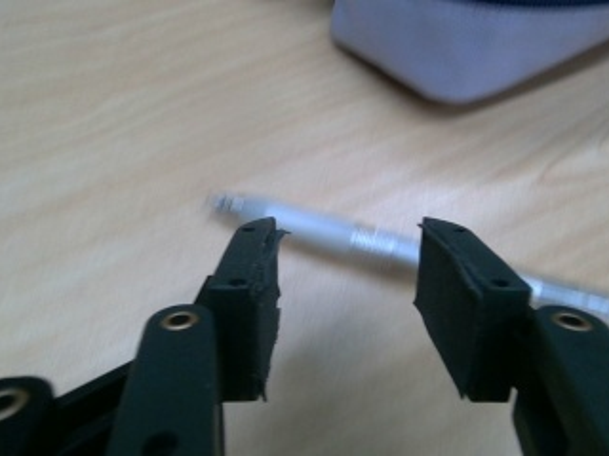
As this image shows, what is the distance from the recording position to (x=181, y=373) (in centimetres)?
5.7

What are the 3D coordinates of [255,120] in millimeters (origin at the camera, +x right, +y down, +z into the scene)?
(-21, -46, 178)

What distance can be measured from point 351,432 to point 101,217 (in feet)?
0.371

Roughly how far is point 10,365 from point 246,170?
10.0cm

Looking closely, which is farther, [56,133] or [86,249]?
[56,133]

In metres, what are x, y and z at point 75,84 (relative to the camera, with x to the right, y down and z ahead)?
(-0.109, -0.068, 0.196)

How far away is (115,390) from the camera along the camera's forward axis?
6.4 cm

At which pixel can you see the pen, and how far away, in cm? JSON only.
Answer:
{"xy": [400, 249], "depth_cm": 13.1}

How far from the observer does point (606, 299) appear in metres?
0.120

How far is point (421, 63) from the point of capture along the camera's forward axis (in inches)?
6.38

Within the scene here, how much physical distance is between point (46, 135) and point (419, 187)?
0.157m

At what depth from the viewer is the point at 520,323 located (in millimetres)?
68

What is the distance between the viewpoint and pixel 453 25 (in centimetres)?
14.5

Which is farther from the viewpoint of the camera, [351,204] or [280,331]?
[351,204]

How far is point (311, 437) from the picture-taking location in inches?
4.34

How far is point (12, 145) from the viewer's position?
0.573 ft

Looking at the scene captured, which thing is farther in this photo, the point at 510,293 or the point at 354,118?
the point at 354,118

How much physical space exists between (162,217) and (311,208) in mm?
54
